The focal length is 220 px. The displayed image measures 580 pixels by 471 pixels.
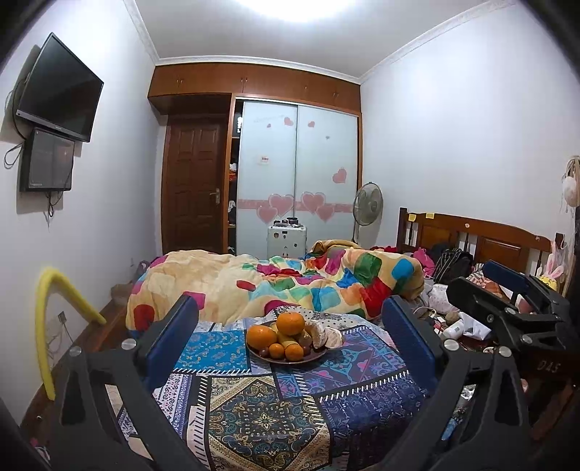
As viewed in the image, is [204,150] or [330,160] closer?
[330,160]

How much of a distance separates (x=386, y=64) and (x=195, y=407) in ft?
9.520

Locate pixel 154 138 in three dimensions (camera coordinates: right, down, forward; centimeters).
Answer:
(-176.1, -123.8, 230.2)

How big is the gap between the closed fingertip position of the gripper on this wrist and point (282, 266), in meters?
1.192

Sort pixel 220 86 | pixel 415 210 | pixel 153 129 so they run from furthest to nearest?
1. pixel 153 129
2. pixel 220 86
3. pixel 415 210

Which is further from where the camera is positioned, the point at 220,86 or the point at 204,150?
the point at 204,150

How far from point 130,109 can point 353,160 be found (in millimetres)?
2511

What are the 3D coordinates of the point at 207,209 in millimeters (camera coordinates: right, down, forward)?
(-1081, -308, 2730)

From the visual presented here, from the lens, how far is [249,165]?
224.8 cm

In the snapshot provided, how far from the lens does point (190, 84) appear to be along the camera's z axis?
1.874m

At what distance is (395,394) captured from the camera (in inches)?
11.37

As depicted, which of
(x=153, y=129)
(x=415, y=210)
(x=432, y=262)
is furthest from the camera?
(x=153, y=129)

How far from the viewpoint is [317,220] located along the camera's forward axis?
2470mm

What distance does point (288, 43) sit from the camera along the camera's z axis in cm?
167.4

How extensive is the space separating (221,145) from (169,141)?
0.746 meters

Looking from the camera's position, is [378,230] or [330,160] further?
[330,160]

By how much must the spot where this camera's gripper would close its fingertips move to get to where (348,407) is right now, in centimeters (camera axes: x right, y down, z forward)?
(9.5, 24.9, 14.4)

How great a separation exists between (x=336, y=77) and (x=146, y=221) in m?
2.935

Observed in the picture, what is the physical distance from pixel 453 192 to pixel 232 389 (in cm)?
169.4

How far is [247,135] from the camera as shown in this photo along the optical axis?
7.194ft

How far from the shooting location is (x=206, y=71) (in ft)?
6.189

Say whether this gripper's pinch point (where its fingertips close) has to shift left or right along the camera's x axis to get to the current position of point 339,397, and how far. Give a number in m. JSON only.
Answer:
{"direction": "right", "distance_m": 0.083}

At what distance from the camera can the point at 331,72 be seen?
2.200 metres

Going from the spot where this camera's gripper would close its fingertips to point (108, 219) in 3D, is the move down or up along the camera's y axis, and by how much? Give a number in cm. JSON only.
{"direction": "up", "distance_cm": 15.3}

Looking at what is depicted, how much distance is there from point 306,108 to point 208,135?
1.319 meters

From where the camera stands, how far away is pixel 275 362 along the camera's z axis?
382 mm

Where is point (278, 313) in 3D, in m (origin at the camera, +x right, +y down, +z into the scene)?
(-0.038, 0.253, 0.673)
